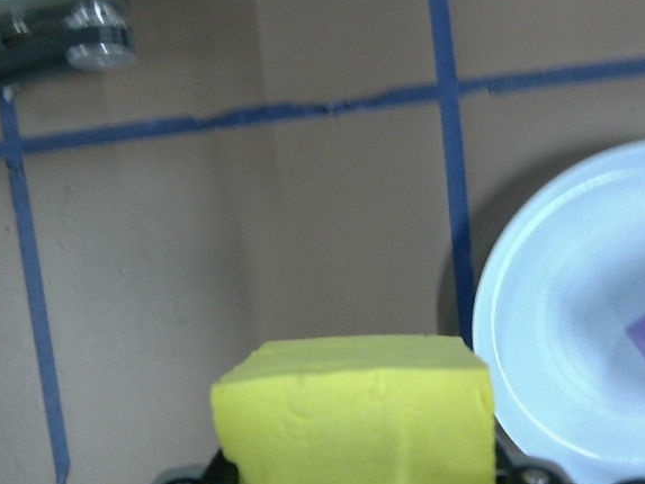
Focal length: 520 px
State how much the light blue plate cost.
The photo can't show what the plate cost, so I can't tell.
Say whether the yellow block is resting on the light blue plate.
No, the yellow block is not on the plate.
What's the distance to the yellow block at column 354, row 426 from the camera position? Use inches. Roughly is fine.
5 inches
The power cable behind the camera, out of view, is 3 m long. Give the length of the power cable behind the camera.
3 m
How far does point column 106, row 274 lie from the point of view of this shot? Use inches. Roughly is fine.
12 inches
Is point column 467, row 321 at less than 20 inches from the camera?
yes
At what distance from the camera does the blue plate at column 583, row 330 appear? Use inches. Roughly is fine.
11 inches
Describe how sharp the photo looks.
Soft and slightly blurry
